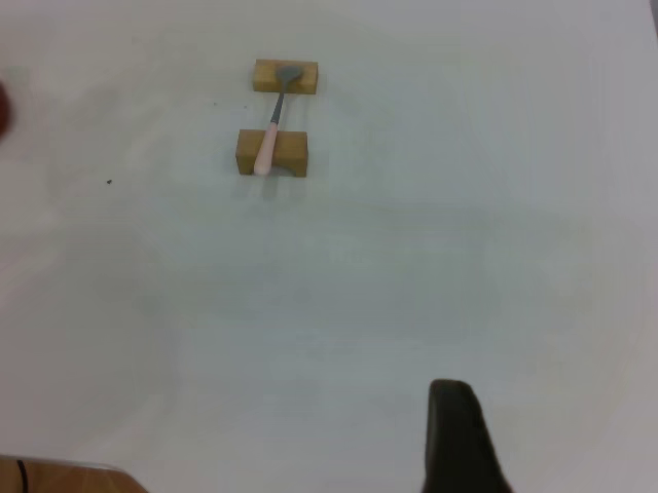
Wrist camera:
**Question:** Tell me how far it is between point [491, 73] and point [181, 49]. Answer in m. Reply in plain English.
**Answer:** My estimate is 0.312 m.

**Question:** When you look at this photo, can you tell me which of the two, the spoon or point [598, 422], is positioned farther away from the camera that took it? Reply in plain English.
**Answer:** That's the spoon.

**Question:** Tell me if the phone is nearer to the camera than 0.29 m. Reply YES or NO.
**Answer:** This image doesn't seem to have a phone in it.

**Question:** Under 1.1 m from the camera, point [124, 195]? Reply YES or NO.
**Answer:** YES

